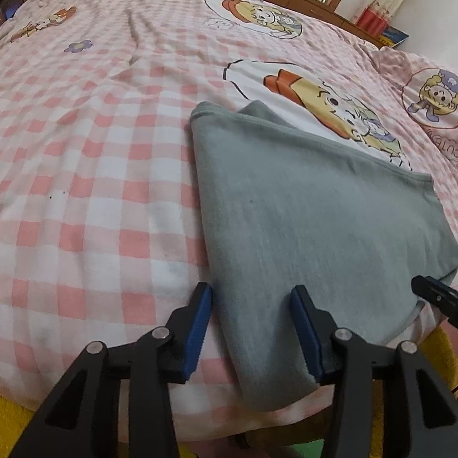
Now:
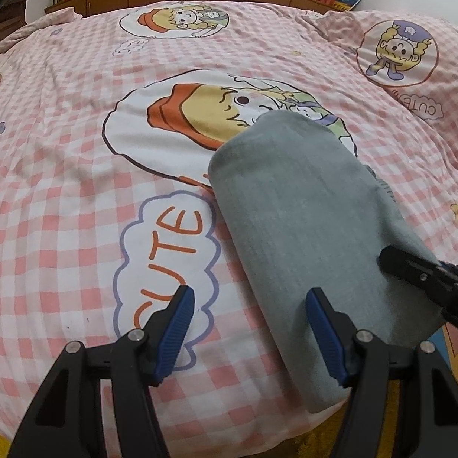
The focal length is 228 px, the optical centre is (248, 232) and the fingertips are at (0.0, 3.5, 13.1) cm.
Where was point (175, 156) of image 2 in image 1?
[302, 122]
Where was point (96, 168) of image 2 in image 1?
[237, 102]
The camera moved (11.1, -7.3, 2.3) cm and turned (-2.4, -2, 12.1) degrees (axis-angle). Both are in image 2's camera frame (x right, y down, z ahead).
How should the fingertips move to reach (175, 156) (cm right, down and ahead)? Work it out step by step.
Same point in image 1: (302, 122)
Lens distortion: too large to triangulate
Depth by eye ≈ 20.0 cm
Right of the camera ≈ -7.0 cm
Down from the camera ≈ -7.1 cm
From the fingertips = (right, down, depth) − fingertips = (-7.0, -7.1, 20.0) − (0.0, 3.5, 13.1) = (-7.0, -10.6, 6.9) cm
If I closed now, would that point be between the fingertips? no
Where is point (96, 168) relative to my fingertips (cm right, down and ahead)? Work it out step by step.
Same point in image 1: (237, 102)
Lens distortion: too large to triangulate
Depth by eye ≈ 17.4 cm
Right of the camera ≈ -14.4 cm
Down from the camera ≈ -6.0 cm
From the fingertips = (right, down, depth) − fingertips = (-14.4, -6.0, 17.4) − (0.0, 3.5, 13.1) = (-14.4, -9.5, 4.3) cm
If I closed now, would that point be between the fingertips? no
